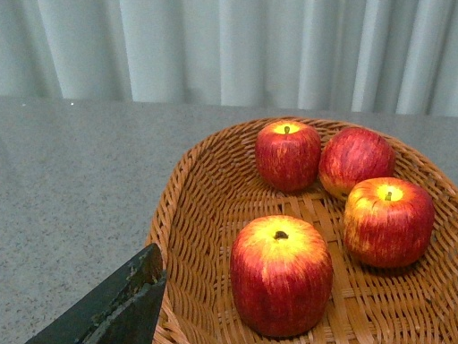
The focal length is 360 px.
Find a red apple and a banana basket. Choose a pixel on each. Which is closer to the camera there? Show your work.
Red apple: at (280, 260), depth ≈ 21.1 cm
Banana basket: at (394, 325), depth ≈ 24.4 cm
Compare the depths: 21.1 < 24.4
Closer to the camera: red apple
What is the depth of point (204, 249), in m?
0.29
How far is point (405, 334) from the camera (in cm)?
23.7
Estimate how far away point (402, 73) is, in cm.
64.3
